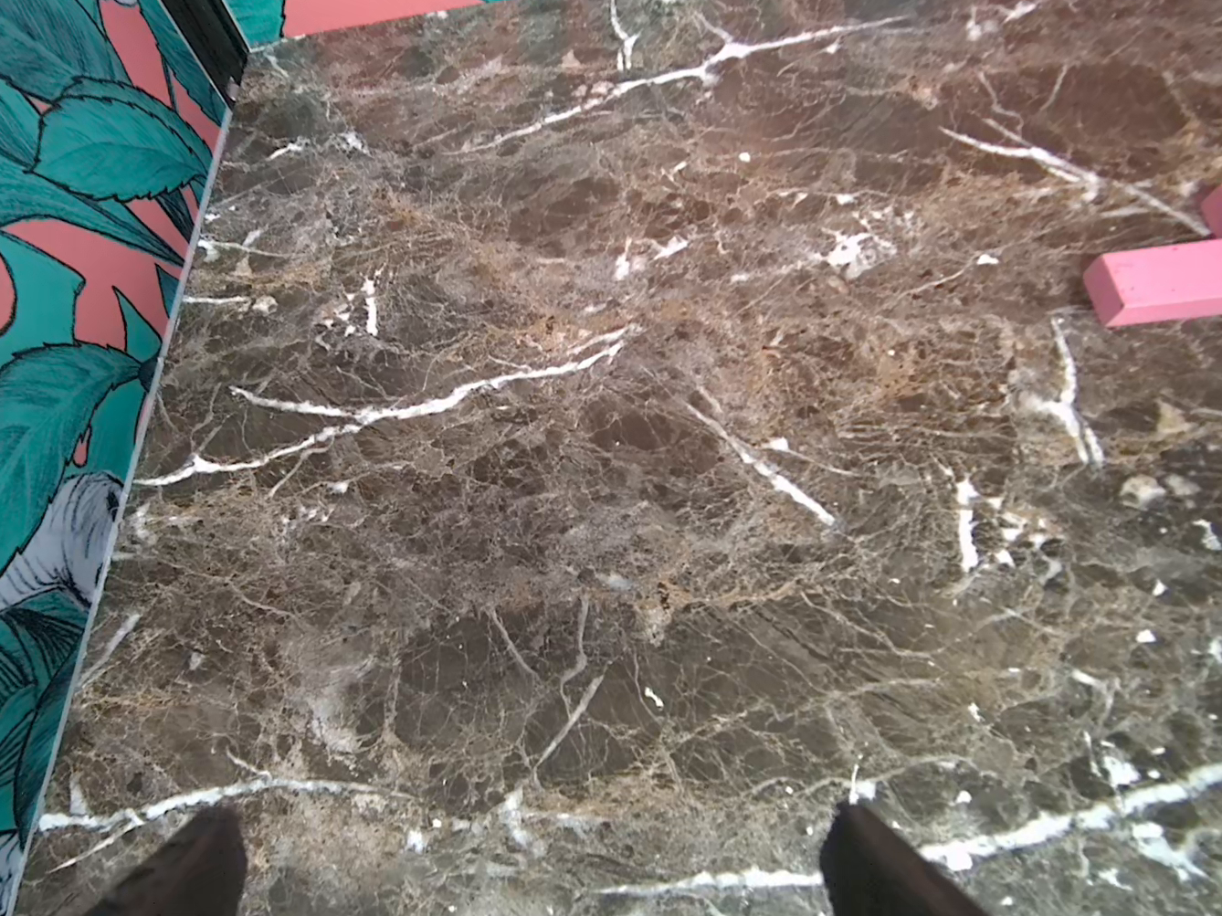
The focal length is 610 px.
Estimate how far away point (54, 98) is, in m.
0.366
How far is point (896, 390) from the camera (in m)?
0.291
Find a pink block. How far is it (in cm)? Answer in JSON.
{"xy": [1216, 276], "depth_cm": 27.0}
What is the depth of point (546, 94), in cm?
40.5
